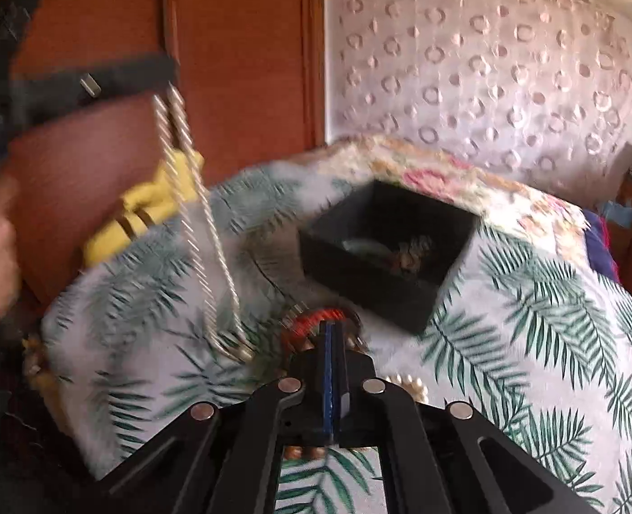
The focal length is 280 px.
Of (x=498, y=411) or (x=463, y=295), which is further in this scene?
(x=463, y=295)

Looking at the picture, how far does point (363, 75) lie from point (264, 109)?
1.251m

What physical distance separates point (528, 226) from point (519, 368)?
35.50 inches

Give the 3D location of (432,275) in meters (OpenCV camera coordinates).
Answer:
(0.106, 0.017, 0.236)

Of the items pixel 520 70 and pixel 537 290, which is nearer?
pixel 537 290

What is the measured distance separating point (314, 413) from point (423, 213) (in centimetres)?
25.0

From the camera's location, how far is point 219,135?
0.928 metres

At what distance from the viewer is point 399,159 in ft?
4.001

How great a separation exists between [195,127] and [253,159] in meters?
0.335

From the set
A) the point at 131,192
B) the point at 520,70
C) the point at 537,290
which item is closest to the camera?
the point at 537,290

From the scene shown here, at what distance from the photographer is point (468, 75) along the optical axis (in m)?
1.376

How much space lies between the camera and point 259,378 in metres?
0.188

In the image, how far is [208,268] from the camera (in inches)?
11.19

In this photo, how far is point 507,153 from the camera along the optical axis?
1521 millimetres

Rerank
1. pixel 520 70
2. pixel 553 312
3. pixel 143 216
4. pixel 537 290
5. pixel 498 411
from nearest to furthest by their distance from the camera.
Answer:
1. pixel 498 411
2. pixel 553 312
3. pixel 537 290
4. pixel 143 216
5. pixel 520 70

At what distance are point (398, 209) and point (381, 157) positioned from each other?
1031mm

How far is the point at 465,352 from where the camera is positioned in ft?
0.619

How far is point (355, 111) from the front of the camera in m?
2.049

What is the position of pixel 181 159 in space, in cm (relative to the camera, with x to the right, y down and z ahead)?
(-32.7, -23.5, 58.4)

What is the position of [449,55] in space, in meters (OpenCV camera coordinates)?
(0.888, -1.398, 1.366)

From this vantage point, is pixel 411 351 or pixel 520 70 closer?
pixel 411 351

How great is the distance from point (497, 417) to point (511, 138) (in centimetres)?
201.9

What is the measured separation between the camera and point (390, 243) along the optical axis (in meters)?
0.286
